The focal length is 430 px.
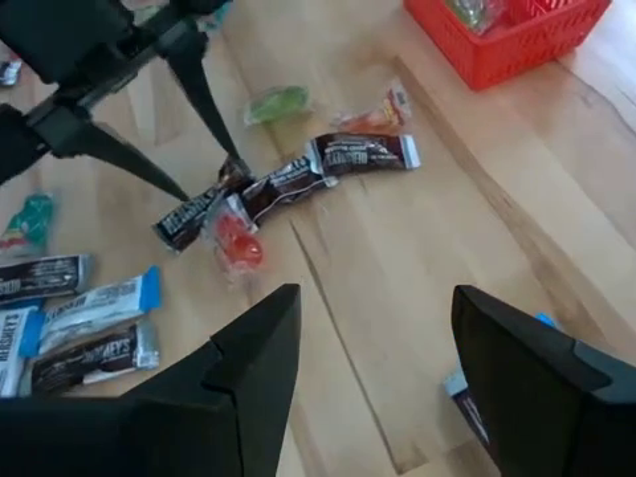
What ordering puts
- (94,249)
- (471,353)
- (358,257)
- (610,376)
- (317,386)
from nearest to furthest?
(610,376), (471,353), (317,386), (358,257), (94,249)

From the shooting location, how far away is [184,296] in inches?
11.25

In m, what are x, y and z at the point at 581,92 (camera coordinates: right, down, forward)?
(0.183, -0.102, 0.284)

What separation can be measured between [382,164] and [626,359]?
178 mm

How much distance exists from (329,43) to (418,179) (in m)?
0.158

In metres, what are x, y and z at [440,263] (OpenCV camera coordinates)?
(0.074, 0.015, 0.255)

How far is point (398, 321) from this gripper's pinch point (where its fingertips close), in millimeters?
144

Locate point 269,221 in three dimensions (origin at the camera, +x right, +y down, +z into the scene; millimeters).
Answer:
(-32, -11, 296)

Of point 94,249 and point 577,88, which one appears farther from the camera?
point 94,249

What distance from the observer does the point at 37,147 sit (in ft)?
0.791

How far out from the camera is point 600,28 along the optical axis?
305 millimetres

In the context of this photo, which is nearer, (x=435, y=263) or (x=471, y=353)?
(x=471, y=353)

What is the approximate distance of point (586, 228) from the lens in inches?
9.55

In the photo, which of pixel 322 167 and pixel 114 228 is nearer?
pixel 322 167

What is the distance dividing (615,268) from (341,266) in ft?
0.517

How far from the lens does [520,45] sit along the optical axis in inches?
10.45

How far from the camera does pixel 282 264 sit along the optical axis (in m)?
0.279

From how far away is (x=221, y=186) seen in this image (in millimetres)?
306

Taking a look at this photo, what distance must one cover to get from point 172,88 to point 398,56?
0.195m

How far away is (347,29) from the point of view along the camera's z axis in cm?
36.4

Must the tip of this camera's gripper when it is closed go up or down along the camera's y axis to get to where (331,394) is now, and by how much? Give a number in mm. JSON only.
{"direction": "down", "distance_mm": 68}

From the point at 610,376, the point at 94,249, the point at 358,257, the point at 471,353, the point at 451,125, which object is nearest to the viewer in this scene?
the point at 610,376

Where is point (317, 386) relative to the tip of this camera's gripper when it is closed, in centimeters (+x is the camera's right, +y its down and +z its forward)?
(-1.8, 6.4, 13.3)

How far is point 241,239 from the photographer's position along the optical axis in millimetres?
283

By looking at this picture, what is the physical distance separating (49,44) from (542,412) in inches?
9.62

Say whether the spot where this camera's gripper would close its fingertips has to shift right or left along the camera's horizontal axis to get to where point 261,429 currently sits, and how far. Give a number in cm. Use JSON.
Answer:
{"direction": "left", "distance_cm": 2.8}

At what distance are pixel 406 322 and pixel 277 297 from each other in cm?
16.2
